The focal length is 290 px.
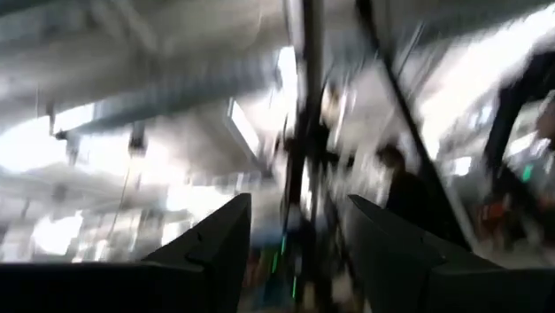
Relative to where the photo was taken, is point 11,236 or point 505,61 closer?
point 505,61

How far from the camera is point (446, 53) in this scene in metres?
2.201

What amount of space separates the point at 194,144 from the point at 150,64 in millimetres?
886

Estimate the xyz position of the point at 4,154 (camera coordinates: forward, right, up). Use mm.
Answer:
(2667, -2567, 17)

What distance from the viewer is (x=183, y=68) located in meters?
2.261

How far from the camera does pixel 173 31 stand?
2.048m

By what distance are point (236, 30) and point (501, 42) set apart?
201.7cm

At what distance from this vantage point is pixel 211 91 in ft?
8.022

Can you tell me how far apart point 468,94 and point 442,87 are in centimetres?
29.5

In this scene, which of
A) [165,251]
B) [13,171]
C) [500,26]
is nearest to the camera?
[165,251]

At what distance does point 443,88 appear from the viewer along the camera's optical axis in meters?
2.416

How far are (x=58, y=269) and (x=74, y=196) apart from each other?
3.853 m

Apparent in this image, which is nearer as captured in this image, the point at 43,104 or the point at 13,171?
the point at 43,104

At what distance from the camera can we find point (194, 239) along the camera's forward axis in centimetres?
7.0

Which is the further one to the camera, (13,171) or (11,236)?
(11,236)

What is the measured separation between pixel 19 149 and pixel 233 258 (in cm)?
351.2

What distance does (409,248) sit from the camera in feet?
0.211

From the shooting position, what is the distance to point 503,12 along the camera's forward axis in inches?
78.91

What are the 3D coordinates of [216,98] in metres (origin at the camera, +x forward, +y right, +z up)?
(2.502, -0.533, 0.501)

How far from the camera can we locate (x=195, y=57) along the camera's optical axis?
2.203 meters

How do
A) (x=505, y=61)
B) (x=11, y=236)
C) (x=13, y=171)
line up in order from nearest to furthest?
(x=505, y=61) → (x=13, y=171) → (x=11, y=236)

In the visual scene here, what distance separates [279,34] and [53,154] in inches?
95.40

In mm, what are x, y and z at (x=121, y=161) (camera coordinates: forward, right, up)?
(2899, -1586, -54)
